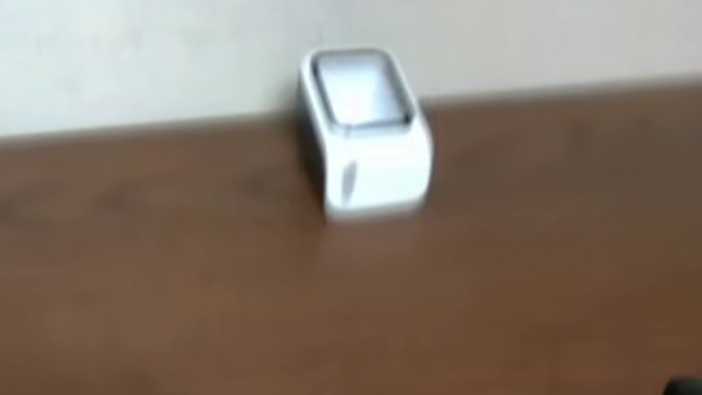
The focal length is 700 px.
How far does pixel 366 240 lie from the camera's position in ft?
1.740

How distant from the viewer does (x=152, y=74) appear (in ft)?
1.917

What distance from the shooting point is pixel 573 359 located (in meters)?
0.465

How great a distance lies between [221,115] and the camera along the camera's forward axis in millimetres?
634

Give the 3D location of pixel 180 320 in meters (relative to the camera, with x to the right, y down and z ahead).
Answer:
(-0.109, 0.078, 0.446)

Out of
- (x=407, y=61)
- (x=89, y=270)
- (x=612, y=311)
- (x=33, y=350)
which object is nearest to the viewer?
(x=33, y=350)

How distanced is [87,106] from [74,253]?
0.158 meters

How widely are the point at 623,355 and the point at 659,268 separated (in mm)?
107

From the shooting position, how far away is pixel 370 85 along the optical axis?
1.842 ft

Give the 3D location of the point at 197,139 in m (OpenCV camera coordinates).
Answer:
(-0.135, -0.051, 0.608)

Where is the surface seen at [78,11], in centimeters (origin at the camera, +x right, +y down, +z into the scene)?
(-21.4, -14.5, 53.1)

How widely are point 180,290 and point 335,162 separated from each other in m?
0.144

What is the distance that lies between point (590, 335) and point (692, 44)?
460 mm

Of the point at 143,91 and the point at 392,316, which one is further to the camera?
the point at 143,91

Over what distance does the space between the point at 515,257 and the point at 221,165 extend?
246 mm

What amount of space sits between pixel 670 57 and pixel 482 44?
0.249 meters

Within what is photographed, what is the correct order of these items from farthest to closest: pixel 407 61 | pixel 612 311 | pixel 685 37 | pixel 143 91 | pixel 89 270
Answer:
pixel 685 37 > pixel 407 61 > pixel 143 91 > pixel 612 311 > pixel 89 270

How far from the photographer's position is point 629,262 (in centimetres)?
55.0

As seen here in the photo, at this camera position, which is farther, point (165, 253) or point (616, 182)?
point (616, 182)

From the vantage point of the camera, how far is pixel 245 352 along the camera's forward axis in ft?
1.421

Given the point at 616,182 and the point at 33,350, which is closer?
the point at 33,350

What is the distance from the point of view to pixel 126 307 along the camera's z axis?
448mm

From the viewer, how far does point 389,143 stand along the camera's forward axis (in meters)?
0.529
